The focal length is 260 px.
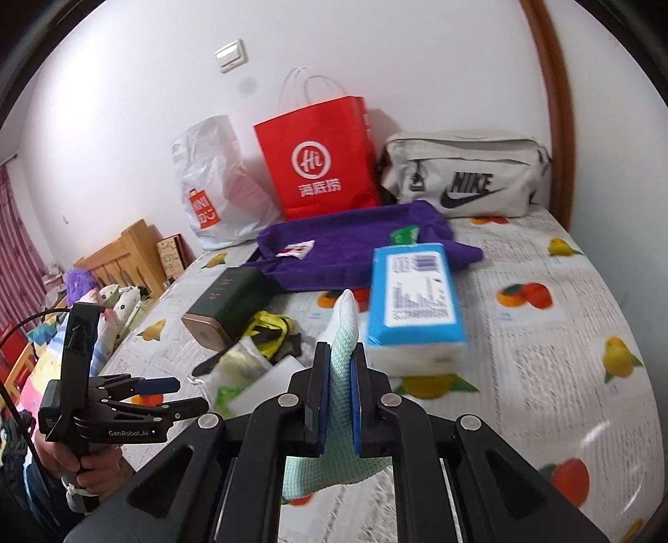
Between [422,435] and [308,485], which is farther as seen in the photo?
[308,485]

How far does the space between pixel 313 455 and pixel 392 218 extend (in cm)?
49.2

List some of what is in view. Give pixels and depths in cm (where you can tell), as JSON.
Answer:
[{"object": "blue box", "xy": [413, 293], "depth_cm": 25.0}, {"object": "white-and-mint sock", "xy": [343, 334]}, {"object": "red paper bag", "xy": [317, 159], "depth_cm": 49.5}, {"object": "white wall", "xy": [376, 63]}]

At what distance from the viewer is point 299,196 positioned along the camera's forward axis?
22.19 inches

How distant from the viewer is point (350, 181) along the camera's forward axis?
51.0cm

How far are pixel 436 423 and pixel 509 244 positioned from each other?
417 mm

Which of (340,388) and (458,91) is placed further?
(458,91)

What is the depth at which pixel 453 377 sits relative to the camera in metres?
0.224

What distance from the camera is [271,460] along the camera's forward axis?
0.162 ft

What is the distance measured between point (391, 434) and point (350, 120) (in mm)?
516

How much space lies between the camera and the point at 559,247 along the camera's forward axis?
0.327 meters

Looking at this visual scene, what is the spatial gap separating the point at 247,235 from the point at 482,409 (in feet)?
1.917

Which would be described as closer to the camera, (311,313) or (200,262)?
(311,313)

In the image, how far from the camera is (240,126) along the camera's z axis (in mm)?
586

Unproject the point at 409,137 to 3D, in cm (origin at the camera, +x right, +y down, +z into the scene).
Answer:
(13.8, -29.1, 43.6)

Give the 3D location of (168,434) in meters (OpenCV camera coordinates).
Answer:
(-0.213, 0.186, 0.226)

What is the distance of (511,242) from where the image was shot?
373mm

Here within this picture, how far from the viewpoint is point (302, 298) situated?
38.5 centimetres
